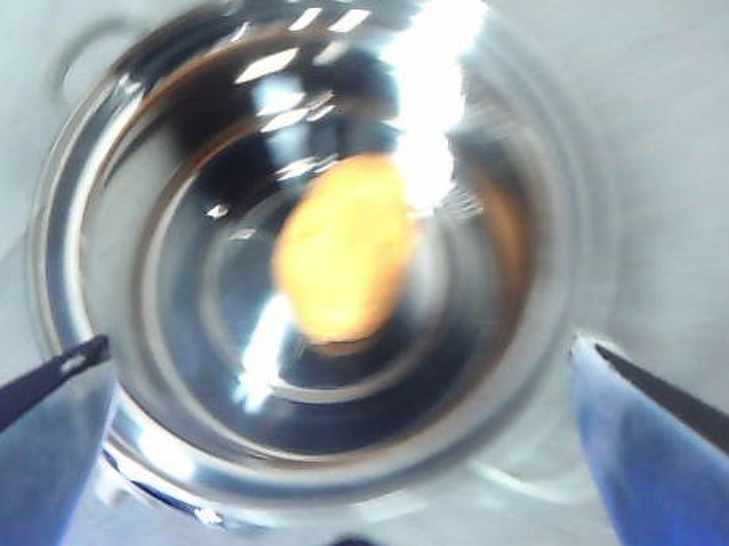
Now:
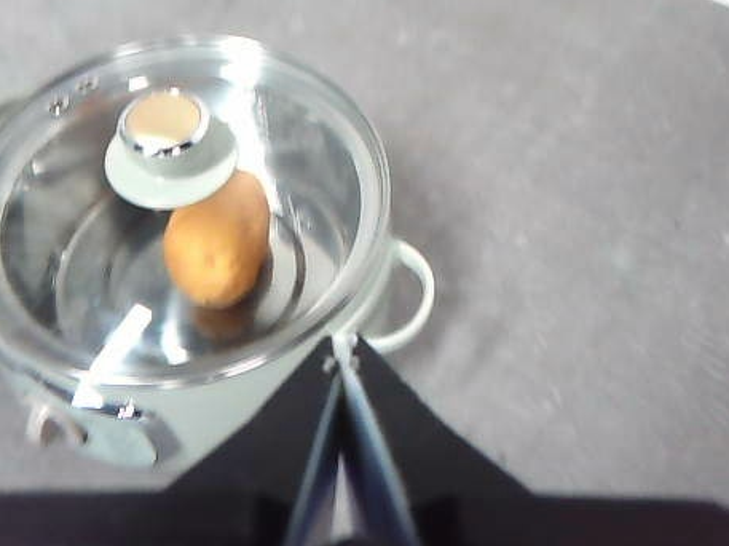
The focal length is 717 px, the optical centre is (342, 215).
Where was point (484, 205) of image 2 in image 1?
[694, 206]
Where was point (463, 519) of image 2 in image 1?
on the gripper
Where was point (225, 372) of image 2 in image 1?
[344, 511]
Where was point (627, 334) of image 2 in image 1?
out of view
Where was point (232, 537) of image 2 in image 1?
on the gripper
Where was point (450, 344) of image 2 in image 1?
hidden
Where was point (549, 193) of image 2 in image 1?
out of view
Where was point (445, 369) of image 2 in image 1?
hidden
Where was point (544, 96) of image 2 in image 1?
out of view
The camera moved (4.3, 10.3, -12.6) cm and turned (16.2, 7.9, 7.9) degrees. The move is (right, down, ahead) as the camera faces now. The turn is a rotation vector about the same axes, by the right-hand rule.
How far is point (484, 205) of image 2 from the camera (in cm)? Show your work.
In image 1: (694, 206)
Lens distortion: small
Corrected for the turn = (694, 206) rotated by (-16.2, -7.9, -7.9) degrees = (595, 367)
Shift in y = 367 - 205 = 162 px
Pixels from centre = 367 - 215 = 152 px
Depth = (focal length * move down - pixels from centre * move ahead) / shift = (717 * 10.3 - 152 * (-12.6)) / 162 = (7385.1 - (-1915.2)) / 162 = 9300.3 / 162 = 57.4 cm
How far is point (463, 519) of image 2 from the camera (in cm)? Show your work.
In image 1: it moves with the camera, so can't triangulate
Depth: about 5.6 cm
